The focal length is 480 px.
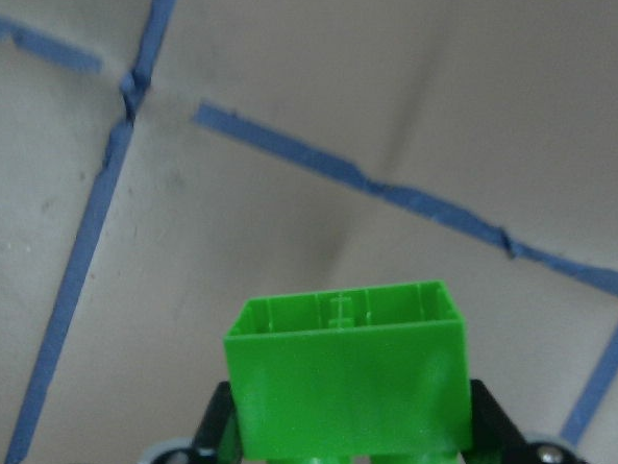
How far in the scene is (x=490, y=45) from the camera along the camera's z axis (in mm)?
197

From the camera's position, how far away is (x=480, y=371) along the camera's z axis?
21.8 cm

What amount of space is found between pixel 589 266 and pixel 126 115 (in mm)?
212

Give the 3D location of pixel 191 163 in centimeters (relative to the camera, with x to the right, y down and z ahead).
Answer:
(-5.2, -3.0, 21.5)

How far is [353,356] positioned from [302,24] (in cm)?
14.2

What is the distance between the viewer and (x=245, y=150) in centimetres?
21.2

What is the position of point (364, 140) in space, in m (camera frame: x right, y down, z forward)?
(0.024, -0.039, 0.207)

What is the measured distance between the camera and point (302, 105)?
207 mm

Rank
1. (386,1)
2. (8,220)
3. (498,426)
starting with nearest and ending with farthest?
(498,426)
(386,1)
(8,220)

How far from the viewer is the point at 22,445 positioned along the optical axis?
0.794 feet

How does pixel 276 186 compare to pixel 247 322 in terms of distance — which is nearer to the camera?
pixel 247 322

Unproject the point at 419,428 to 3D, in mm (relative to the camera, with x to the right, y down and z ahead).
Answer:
(29, 51, 127)

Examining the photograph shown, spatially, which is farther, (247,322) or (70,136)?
(70,136)

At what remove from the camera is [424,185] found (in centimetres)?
20.8

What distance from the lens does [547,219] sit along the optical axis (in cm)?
20.6

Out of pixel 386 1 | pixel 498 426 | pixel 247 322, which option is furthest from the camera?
pixel 386 1

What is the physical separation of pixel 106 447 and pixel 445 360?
0.191m

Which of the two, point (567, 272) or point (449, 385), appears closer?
point (449, 385)

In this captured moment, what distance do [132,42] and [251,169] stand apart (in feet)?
0.245

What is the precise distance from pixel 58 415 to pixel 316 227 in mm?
157

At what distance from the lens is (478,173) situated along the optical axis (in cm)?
20.5

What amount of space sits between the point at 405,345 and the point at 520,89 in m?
0.132

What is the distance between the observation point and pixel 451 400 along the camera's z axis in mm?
125
